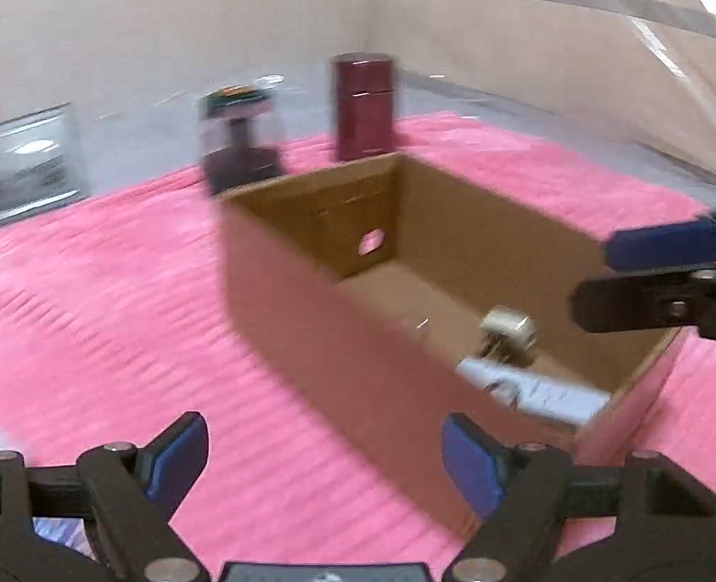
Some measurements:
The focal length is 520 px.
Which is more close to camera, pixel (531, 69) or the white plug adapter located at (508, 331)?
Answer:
The white plug adapter located at (508, 331)
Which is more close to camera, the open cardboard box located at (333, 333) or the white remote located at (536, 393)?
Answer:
The open cardboard box
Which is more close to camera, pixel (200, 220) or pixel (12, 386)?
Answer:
Pixel (12, 386)
